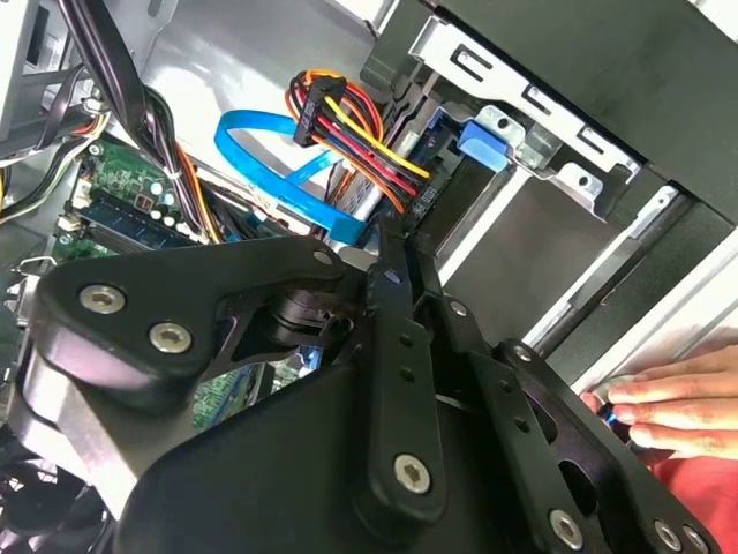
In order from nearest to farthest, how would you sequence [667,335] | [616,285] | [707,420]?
[616,285]
[707,420]
[667,335]

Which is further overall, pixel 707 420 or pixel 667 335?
pixel 667 335

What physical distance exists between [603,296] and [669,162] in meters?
0.05

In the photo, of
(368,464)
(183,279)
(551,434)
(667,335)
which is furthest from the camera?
(667,335)

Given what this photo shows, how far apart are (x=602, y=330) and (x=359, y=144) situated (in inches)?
4.35

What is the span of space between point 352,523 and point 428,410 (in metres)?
0.02

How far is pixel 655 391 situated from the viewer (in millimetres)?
363

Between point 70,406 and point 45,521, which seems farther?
point 45,521

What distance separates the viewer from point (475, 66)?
0.13 m

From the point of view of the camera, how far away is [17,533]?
29.1 cm

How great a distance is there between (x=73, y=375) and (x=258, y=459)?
0.03 m

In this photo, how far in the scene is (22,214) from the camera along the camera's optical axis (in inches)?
12.44

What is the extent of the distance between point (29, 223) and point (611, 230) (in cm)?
36.4

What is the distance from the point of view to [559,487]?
72 mm

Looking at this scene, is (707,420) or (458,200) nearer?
(458,200)

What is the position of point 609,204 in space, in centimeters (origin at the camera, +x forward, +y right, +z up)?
(15.2, 8.1, 2.3)

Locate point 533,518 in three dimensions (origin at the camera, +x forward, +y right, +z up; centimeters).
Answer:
(6.4, 2.4, -3.5)

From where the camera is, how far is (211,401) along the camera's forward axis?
389mm

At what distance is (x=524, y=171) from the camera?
158 mm

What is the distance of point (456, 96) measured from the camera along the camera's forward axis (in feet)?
0.52

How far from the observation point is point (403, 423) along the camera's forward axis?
7.0 centimetres

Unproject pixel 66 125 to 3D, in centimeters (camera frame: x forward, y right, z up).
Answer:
(24.2, -16.1, 8.0)

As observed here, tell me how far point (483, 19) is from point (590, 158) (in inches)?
2.18
